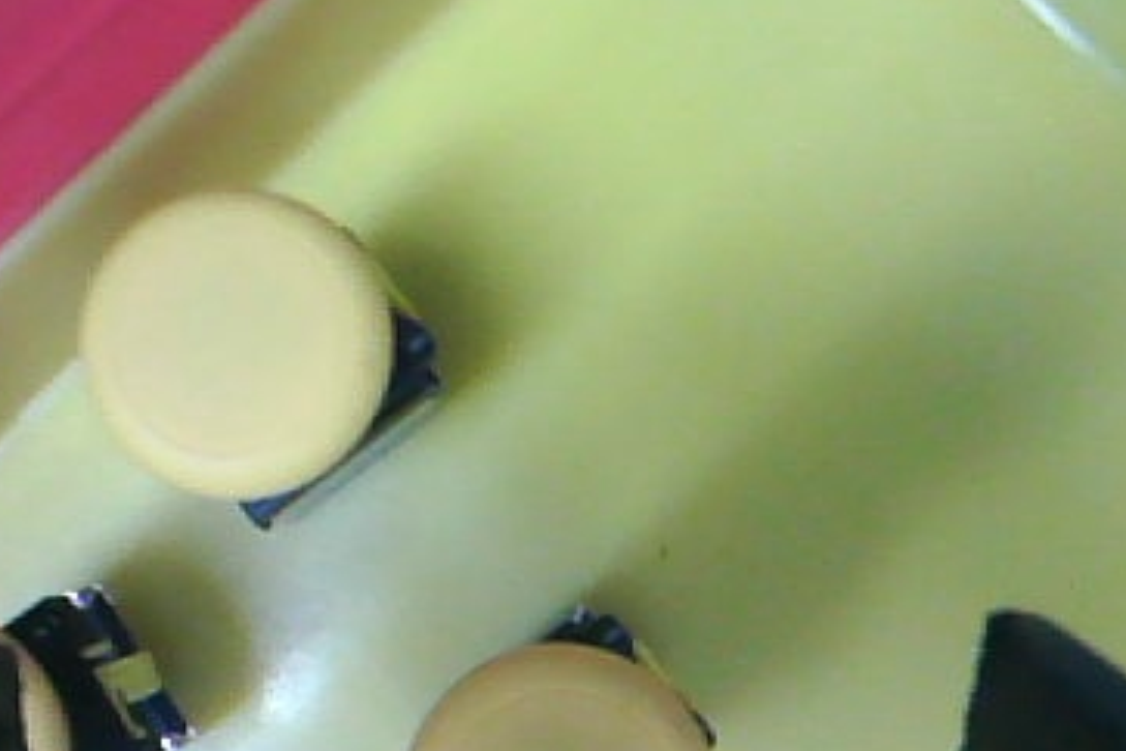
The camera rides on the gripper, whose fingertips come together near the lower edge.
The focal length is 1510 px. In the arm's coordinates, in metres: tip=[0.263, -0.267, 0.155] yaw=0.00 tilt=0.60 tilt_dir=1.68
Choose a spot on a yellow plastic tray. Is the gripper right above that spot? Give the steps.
Yellow plastic tray: at (916, 218)
Going straight down, the gripper lands at: (556, 728)
Offset right in the picture: about 0.060 m
Offset up in the picture: about 0.080 m
Picture right, in the arm's axes = (cos(yaw), sin(yaw)) = (cos(0.00), sin(0.00)) = (1.000, 0.000)
Picture up, in the arm's axes = (-sin(yaw), cos(yaw)) = (0.000, 1.000)
Move = offset right * picture right + offset up * picture up = 0.060 * (1.000, 0.000) + 0.080 * (0.000, 1.000) = (0.060, 0.080) m
New position = tip + move = (0.263, -0.267) + (0.060, 0.080) = (0.323, -0.187) m
Distance to move = sqrt(0.060^2 + 0.080^2) = 0.100 m
Lined up (within 0.02 m)? 0.100 >= 0.02, so no
